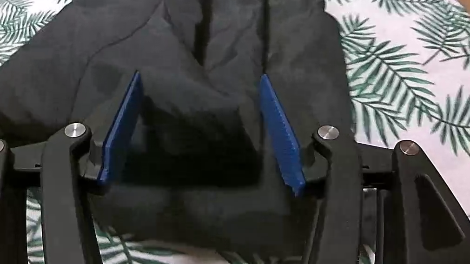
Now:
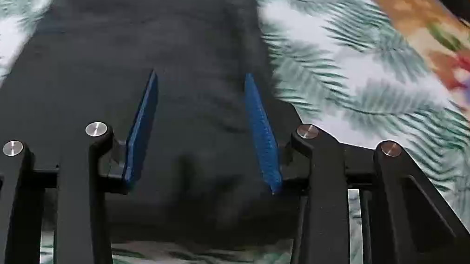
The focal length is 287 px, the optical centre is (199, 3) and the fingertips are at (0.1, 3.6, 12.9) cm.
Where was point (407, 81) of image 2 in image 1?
out of view
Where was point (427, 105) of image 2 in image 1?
out of view
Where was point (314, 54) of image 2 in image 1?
[403, 56]
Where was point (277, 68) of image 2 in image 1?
[363, 69]
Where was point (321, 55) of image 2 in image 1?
[409, 58]
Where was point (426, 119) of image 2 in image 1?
out of view
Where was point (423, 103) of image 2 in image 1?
out of view
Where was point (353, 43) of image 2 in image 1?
[441, 47]
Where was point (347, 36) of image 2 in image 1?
[435, 39]
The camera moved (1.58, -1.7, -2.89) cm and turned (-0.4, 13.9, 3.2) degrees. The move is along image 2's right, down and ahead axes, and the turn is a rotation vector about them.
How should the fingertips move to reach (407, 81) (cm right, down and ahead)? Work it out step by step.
Match in image 1: out of view, so can't triangulate
Depth ≈ 24.2 cm
Right of the camera ≈ 22.5 cm
Down from the camera ≈ 8.5 cm
Offset = (right, down, depth) - fingertips = (22.5, 8.5, 24.2) - (0.1, 3.6, 12.9) = (22.4, 4.9, 11.3) cm
Is that point where the fingertips would close? no
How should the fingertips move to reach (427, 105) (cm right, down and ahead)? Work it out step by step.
Match in image 1: out of view, so can't triangulate
Depth ≈ 20.8 cm
Right of the camera ≈ 23.2 cm
Down from the camera ≈ 10.4 cm
Offset = (right, down, depth) - fingertips = (23.2, 10.4, 20.8) - (0.1, 3.6, 12.9) = (23.1, 6.8, 7.9) cm
Is that point where the fingertips would close? no
